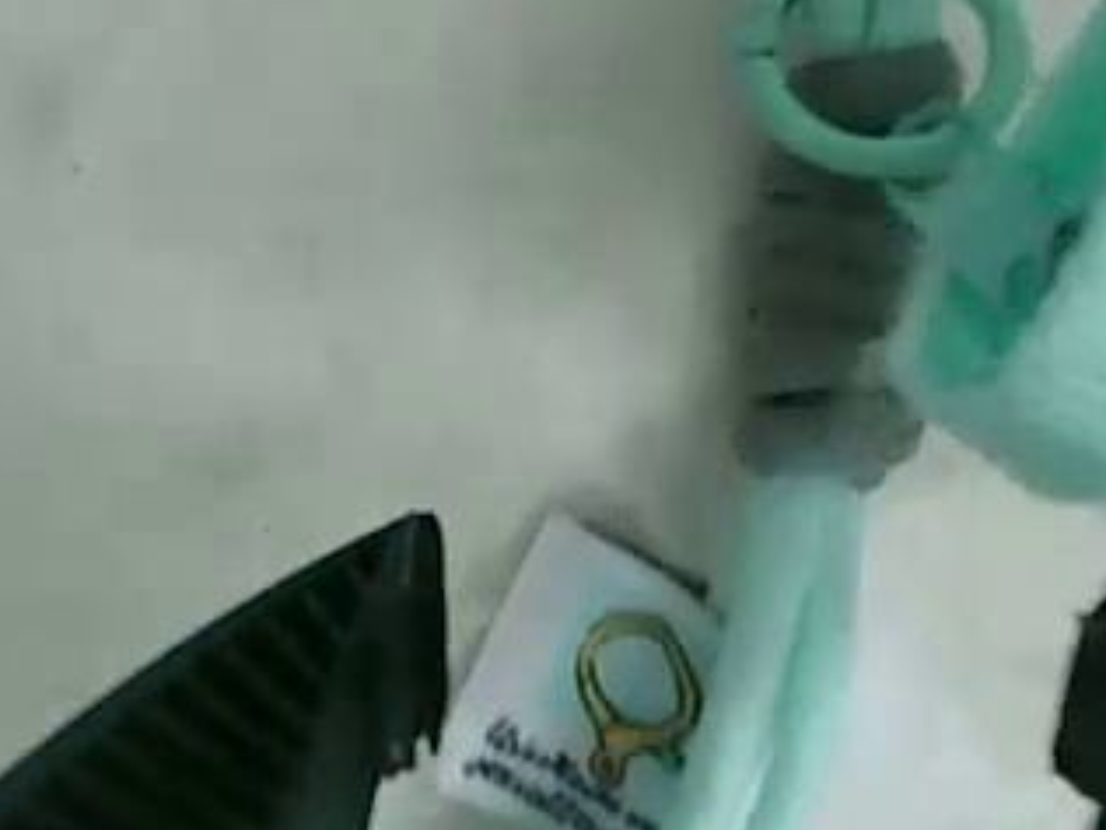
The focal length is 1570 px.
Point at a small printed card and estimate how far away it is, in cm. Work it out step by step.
Position in the image: (575, 712)
Edge pixels: (532, 823), (644, 563)
Span in the image = √((644 − 532)² + (823 − 563)²) = 283 px
Physical span ≈ 2.9 cm
Depth = focal length × physical span / span in the image = 1570 × 2.9 / 283 = 16.1 cm
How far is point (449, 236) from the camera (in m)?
0.150
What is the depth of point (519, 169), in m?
0.148
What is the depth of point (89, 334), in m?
0.152
